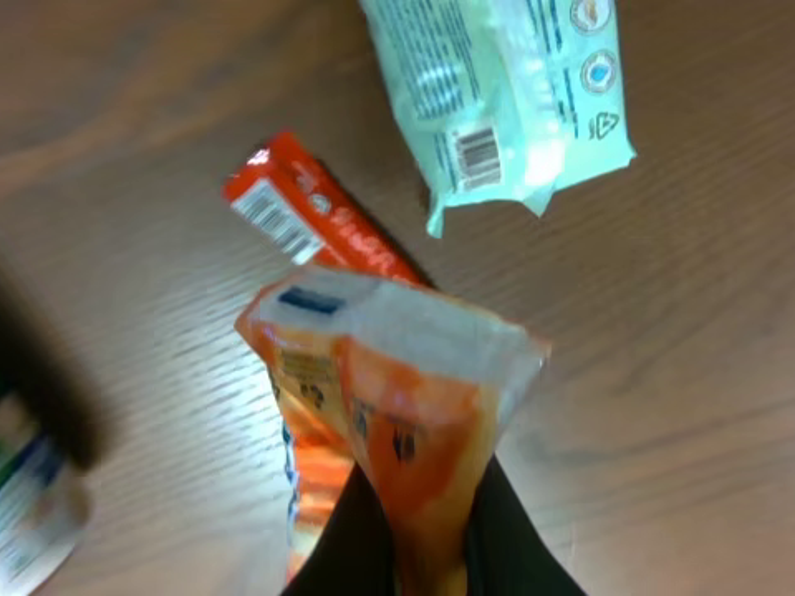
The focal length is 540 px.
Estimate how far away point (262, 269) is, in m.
0.21
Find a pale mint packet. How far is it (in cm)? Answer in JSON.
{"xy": [502, 67], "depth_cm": 16.9}
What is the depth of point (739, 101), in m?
0.21
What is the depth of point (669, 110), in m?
0.21
